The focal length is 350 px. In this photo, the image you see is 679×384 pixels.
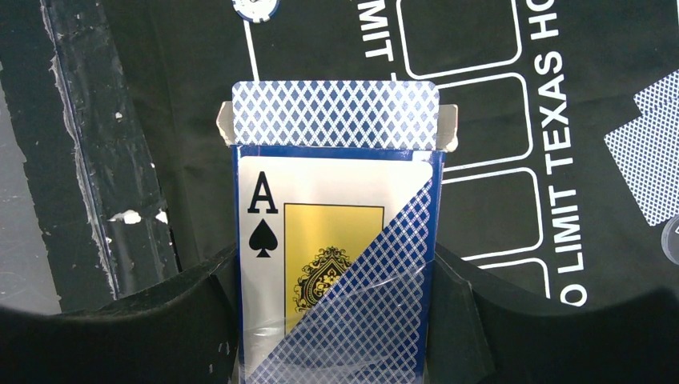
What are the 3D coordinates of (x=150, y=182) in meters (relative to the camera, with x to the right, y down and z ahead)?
(-0.169, -0.012, 0.309)

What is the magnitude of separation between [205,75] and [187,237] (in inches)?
5.61

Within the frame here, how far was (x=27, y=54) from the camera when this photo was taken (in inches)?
11.77

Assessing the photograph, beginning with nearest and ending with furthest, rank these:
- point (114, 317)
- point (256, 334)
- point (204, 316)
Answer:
point (114, 317) < point (204, 316) < point (256, 334)

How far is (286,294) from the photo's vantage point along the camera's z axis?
11.3cm

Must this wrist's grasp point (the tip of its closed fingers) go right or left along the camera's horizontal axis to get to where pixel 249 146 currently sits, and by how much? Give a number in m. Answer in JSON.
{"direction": "left", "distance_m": 0.026}

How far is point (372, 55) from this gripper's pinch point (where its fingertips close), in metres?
0.194

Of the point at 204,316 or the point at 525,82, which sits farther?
the point at 525,82

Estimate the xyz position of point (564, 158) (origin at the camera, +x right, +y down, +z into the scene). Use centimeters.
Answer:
(18.7, -3.1, 28.7)

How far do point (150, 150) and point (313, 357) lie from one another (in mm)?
263

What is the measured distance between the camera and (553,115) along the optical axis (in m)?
0.284

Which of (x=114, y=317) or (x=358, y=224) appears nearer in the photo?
(x=114, y=317)

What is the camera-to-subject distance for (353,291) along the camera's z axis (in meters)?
0.112

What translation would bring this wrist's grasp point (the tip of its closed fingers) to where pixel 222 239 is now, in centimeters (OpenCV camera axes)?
(-10.2, 2.0, 15.9)

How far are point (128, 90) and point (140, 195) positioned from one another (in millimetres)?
92

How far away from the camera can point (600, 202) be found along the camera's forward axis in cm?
28.9

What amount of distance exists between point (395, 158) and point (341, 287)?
4.5cm

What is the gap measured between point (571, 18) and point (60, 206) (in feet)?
1.529

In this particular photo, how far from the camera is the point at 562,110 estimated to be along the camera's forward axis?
28.3cm

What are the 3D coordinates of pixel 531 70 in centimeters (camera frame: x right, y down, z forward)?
(15.6, -10.2, 28.1)

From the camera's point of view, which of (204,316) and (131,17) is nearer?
(204,316)

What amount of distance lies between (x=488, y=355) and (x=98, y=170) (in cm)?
34.7

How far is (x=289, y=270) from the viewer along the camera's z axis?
0.112m

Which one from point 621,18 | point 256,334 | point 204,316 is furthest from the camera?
point 621,18

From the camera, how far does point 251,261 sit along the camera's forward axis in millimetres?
112

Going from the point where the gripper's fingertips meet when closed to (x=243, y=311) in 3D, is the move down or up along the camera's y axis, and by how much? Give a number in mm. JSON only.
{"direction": "down", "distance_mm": 19}

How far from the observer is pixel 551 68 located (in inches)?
11.03
